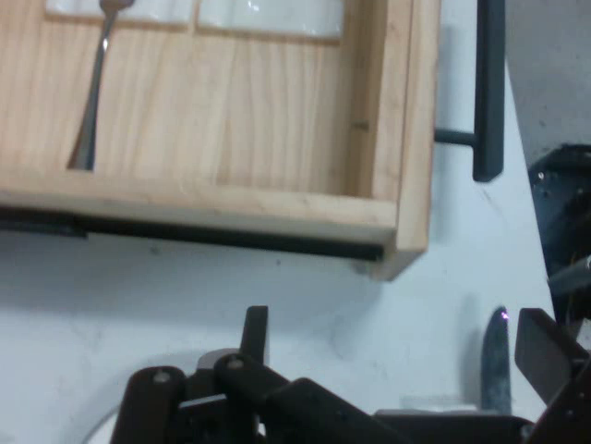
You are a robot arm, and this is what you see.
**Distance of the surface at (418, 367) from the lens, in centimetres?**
36.8 centimetres

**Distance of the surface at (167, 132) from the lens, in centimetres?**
41.6 centimetres

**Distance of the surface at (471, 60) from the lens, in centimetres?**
43.3 centimetres

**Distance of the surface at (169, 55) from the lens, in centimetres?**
43.5 centimetres

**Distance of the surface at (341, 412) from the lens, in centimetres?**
10.3 centimetres

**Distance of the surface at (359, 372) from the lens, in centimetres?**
36.7 centimetres

